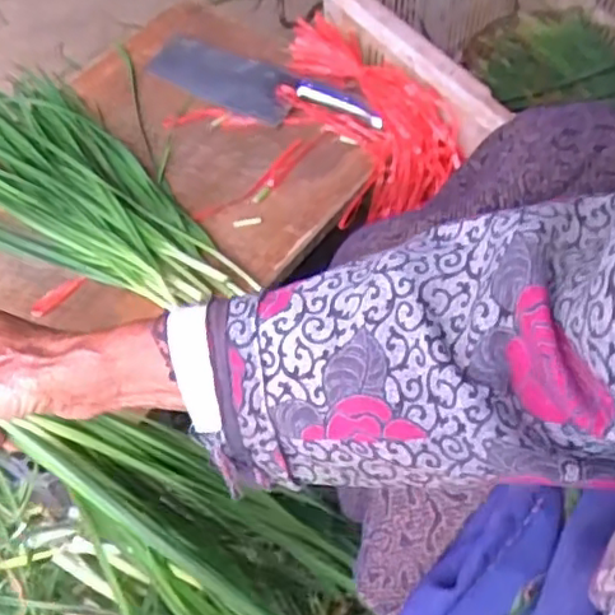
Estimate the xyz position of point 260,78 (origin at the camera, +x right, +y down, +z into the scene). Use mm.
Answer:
(-54, -260, 866)

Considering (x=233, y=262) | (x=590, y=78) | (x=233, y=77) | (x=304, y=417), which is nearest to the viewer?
(x=304, y=417)

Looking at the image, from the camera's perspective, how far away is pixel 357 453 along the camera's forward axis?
1.241 ft

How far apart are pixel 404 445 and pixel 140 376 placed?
0.145 metres

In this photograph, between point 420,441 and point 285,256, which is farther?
point 285,256

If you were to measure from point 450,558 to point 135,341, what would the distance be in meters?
0.196

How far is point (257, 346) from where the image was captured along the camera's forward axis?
382 millimetres

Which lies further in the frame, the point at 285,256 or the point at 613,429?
the point at 285,256

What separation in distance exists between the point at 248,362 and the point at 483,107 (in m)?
0.455

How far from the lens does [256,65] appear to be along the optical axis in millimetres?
885

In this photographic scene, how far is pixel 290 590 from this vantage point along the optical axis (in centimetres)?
62.2

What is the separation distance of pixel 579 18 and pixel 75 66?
87.2 centimetres

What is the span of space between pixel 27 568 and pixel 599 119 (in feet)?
1.910

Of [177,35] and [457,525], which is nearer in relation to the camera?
[457,525]

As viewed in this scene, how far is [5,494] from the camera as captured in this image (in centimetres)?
69.0

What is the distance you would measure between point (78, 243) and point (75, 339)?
1.051 ft

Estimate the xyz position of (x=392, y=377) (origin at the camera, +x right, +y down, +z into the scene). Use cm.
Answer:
(4.0, 3.3, 35.9)

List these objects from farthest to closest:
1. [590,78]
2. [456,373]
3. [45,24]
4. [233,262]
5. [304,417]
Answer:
[45,24]
[590,78]
[233,262]
[304,417]
[456,373]

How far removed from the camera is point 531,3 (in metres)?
1.162

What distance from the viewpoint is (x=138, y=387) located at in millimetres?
408

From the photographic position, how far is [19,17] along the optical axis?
1.473m

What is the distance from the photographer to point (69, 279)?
2.299 ft

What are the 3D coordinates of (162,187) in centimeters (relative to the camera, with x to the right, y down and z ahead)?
(-14.6, -12.0, 76.2)
